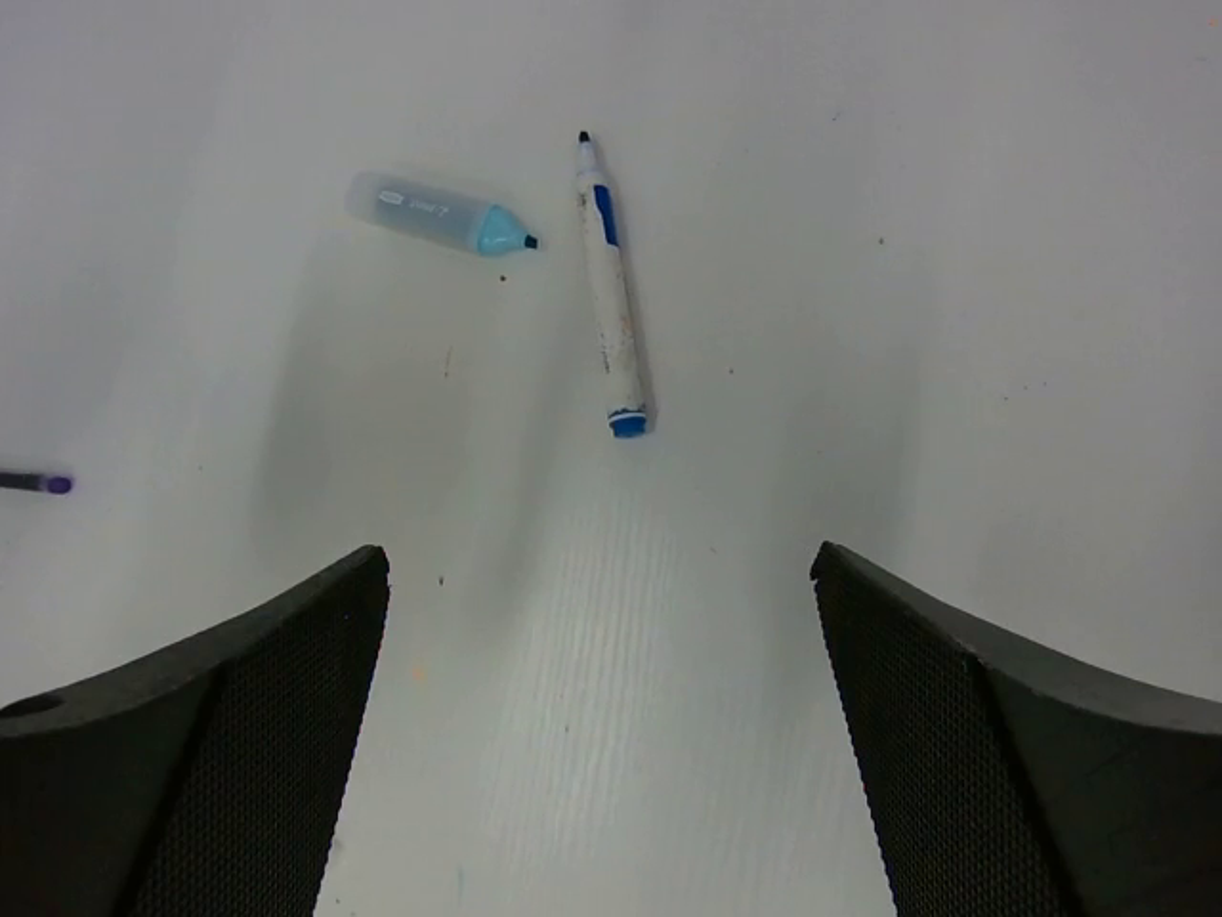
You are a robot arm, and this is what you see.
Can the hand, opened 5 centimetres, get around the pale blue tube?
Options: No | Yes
Yes
